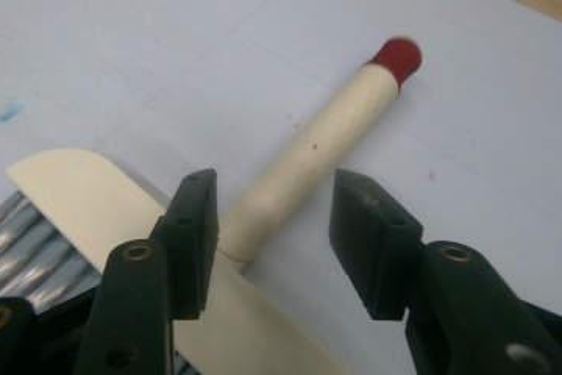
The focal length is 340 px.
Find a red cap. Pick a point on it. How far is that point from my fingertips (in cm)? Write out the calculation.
Where the fingertips would meet: pixel (274, 207), depth ≈ 11.2 cm
Red cap: pixel (395, 53), depth ≈ 18.0 cm
Ahead = object depth − fingertip depth = 18.0 − 11.2 = 6.8 cm
Right of the fingertips ≈ 7.0 cm
Down from the fingertips ≈ -7.8 cm
Total distance = √(ahead² + right² + down²) = √(6.8² + 7.0² + (-7.8)²) = 12.5 cm
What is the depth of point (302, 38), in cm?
20.4
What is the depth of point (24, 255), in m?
0.136
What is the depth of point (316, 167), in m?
0.159
